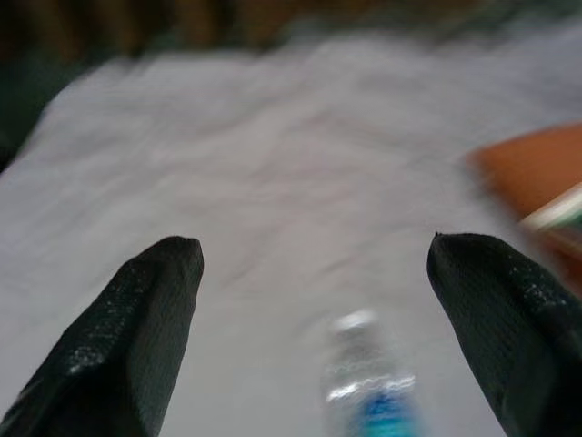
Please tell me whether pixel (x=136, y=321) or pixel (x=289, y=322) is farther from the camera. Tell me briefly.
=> That's pixel (x=289, y=322).
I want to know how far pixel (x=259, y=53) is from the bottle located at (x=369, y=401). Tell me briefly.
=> My estimate is 771 mm.
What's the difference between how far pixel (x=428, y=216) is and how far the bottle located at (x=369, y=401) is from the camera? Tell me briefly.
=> 181 mm farther.
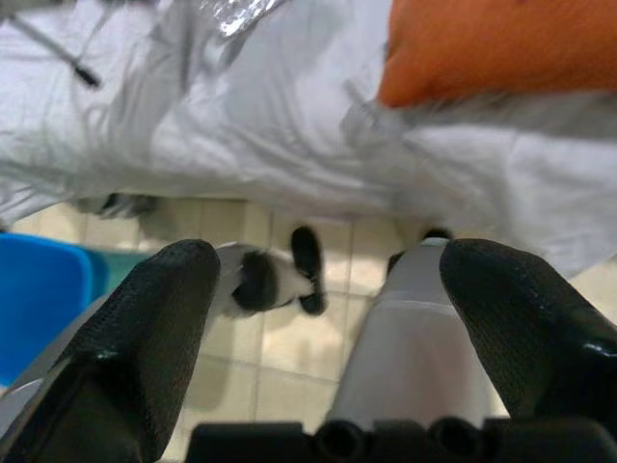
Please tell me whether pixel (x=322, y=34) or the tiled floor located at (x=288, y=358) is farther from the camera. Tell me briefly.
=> That's the tiled floor located at (x=288, y=358).
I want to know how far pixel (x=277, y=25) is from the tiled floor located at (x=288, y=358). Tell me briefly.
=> My estimate is 656 mm.
